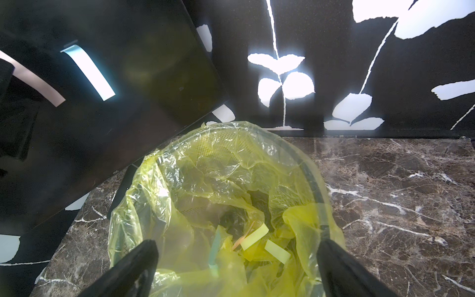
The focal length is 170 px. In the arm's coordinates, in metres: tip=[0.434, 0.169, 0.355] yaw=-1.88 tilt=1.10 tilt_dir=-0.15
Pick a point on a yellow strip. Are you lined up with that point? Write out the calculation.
Yellow strip: at (258, 234)
Where the gripper would land if it went straight down: (278, 268)
Gap right in the image ≈ -0.037 m
Gap up in the image ≈ 0.057 m
Image right, in the arm's axes = (cos(yaw), sin(yaw)) = (cos(-1.88), sin(-1.88)) = (-0.304, -0.953)
Image up, in the arm's axes = (-sin(yaw), cos(yaw)) = (0.953, -0.304)
Move = gap right × image right + gap up × image up = -0.037 × (-0.304, -0.953) + 0.057 × (0.953, -0.304) = (0.066, 0.018) m
New position = tip + move = (0.434, 0.169) + (0.066, 0.018) = (0.500, 0.187) m
Distance to move = √(0.066² + 0.018²) = 0.068 m
Lined up (within 0.02 m)? 0.068 ≥ 0.02, so no
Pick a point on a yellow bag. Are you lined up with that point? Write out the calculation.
Yellow bag: at (230, 180)
Where the gripper would land if it went straight down: (278, 268)
Gap right in the image ≈ -0.069 m
Gap up in the image ≈ 0.134 m
Image right, in the arm's axes = (cos(yaw), sin(yaw)) = (cos(-1.88), sin(-1.88)) = (-0.304, -0.953)
Image up, in the arm's axes = (-sin(yaw), cos(yaw)) = (0.953, -0.304)
Move = gap right × image right + gap up × image up = -0.069 × (-0.304, -0.953) + 0.134 × (0.953, -0.304) = (0.149, 0.025) m
New position = tip + move = (0.434, 0.169) + (0.149, 0.025) = (0.583, 0.194) m
Distance to move = √(0.149² + 0.025²) = 0.151 m
Lined up (within 0.02 m)? 0.151 ≥ 0.02, so no
